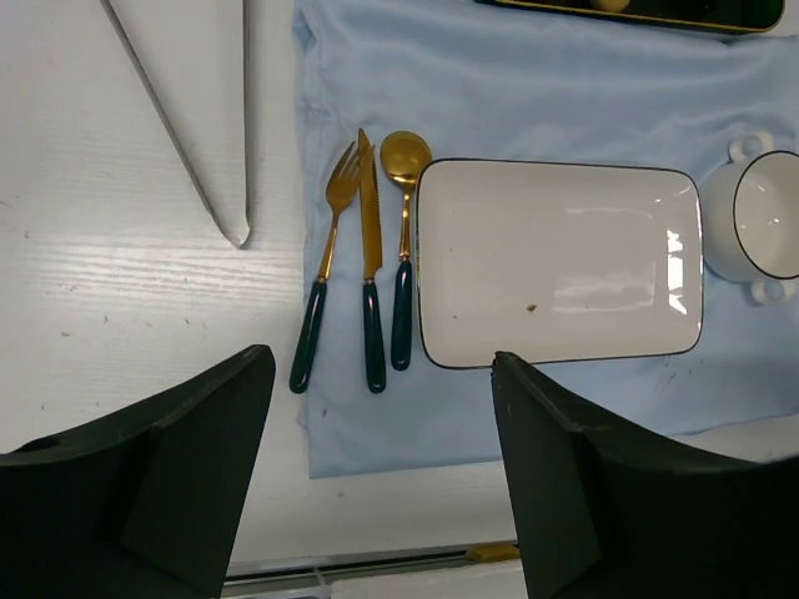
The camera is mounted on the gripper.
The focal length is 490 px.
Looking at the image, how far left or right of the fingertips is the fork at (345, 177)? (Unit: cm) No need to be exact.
left: 4 centimetres
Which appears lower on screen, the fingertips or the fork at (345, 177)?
the fingertips
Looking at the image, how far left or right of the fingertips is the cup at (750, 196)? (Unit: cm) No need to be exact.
right: 32 centimetres
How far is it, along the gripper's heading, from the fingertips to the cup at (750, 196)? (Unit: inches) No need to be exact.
11 inches
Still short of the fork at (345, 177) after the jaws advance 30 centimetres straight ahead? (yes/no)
no
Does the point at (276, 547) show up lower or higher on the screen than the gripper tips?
lower
